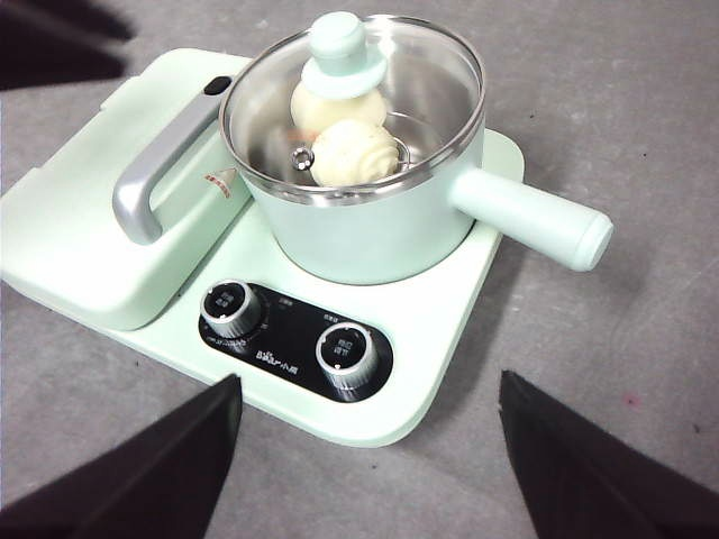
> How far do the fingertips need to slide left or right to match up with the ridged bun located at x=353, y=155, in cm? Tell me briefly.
1 centimetre left, more or less.
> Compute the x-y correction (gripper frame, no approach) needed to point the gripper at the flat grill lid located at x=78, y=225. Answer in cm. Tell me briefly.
Move 20 centimetres left and 3 centimetres down.
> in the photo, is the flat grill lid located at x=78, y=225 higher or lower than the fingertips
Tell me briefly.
In the photo, the flat grill lid located at x=78, y=225 appears higher than the fingertips.
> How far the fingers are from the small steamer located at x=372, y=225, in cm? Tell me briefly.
Roughly 16 centimetres.
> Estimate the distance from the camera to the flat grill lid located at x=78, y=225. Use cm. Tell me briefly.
35 centimetres or so.
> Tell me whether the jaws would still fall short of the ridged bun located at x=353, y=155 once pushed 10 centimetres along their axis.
Yes.
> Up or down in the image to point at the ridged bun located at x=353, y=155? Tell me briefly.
Up in the wrist-cam view.
